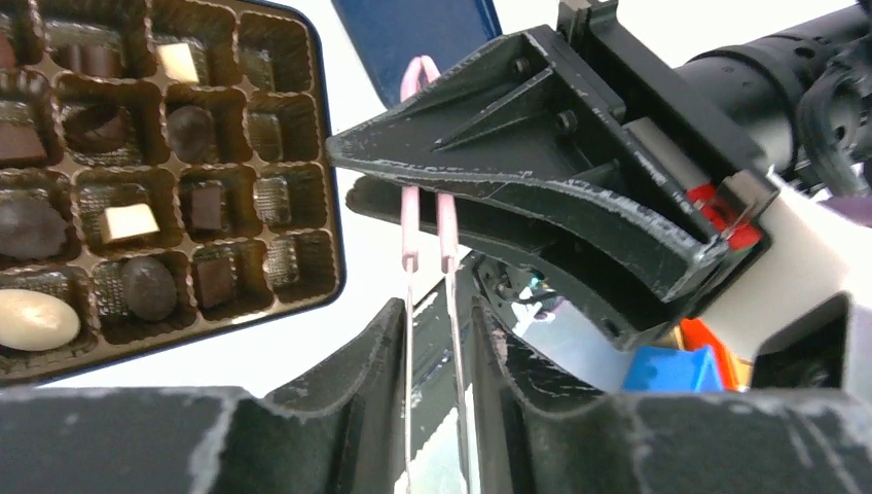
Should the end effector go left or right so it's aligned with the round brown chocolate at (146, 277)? left
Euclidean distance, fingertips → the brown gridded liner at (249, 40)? 23.6 cm
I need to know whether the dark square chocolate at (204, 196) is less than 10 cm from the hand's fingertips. no
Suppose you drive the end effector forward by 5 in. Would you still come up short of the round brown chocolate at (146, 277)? no
